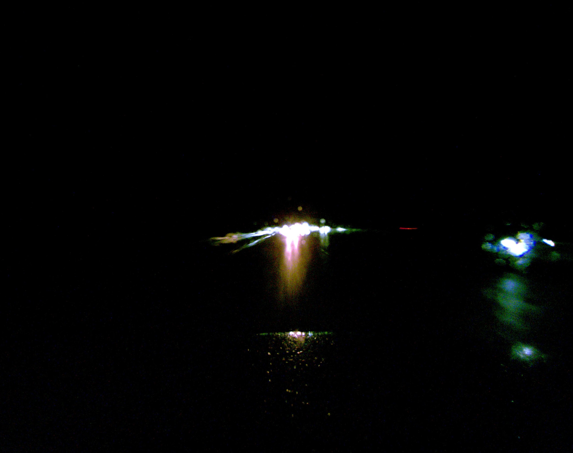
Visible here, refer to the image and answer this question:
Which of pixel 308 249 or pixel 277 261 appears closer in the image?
pixel 277 261

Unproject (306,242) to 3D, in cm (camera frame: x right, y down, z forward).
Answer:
(188, 140, 2060)

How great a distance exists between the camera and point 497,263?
309 inches

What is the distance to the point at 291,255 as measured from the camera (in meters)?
11.8

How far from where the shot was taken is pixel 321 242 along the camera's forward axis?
20142 millimetres

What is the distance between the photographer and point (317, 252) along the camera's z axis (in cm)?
1262

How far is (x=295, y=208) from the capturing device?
3146mm

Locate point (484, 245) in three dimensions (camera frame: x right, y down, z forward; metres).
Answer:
(8.29, 0.72, 8.47)

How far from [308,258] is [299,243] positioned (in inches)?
361

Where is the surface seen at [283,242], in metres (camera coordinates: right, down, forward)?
(-0.41, 1.46, 20.91)

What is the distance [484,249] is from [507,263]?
2.65 ft

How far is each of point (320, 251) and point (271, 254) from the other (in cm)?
331

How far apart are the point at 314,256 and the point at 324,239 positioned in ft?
43.2

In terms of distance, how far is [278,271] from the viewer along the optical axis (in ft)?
25.5

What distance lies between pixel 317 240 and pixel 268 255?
10828mm

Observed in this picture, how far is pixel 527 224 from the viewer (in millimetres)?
35459

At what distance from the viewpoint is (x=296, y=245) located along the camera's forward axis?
59.9 ft

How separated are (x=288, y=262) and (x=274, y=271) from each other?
1.77m

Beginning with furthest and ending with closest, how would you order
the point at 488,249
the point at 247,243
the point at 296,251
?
the point at 247,243, the point at 296,251, the point at 488,249

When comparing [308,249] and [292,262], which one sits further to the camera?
[308,249]

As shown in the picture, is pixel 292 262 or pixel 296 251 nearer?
pixel 292 262

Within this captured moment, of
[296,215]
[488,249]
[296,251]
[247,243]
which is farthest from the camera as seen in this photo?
[247,243]

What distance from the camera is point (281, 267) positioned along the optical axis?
8.46m
